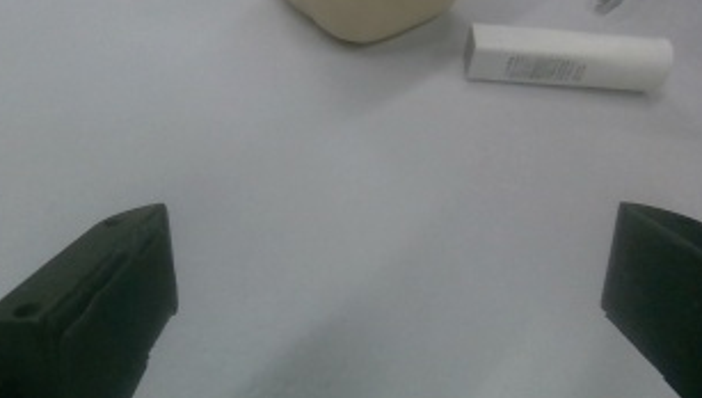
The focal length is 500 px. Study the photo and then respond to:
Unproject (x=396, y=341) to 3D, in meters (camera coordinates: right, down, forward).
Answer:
(0.014, 0.045, 0.155)

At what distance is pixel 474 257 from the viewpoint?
17.6cm

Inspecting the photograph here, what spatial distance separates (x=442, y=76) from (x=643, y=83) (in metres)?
0.091

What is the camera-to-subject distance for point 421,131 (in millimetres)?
212

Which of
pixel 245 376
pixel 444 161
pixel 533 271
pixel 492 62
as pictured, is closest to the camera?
pixel 245 376

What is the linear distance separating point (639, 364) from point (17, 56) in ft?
0.904

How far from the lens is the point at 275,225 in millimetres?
177

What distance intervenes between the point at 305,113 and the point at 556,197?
0.108 meters

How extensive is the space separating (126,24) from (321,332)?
183 millimetres

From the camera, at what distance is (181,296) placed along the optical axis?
0.158 metres

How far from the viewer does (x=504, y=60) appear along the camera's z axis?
0.733 feet

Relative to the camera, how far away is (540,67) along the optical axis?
0.738 feet

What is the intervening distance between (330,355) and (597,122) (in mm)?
160

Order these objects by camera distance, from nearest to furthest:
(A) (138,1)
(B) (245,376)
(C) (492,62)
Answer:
(B) (245,376)
(C) (492,62)
(A) (138,1)

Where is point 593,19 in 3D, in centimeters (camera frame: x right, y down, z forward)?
(13.5, -10.0, 27.6)

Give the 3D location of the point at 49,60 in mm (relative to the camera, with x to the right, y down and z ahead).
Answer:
(-136, -62, 219)

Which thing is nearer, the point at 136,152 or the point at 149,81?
the point at 136,152

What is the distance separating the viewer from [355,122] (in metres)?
0.211

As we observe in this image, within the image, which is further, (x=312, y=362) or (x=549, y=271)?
(x=549, y=271)

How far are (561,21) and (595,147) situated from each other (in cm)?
9.5

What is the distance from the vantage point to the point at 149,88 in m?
0.214

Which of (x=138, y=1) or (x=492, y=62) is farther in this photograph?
(x=138, y=1)

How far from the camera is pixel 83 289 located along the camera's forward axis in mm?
66
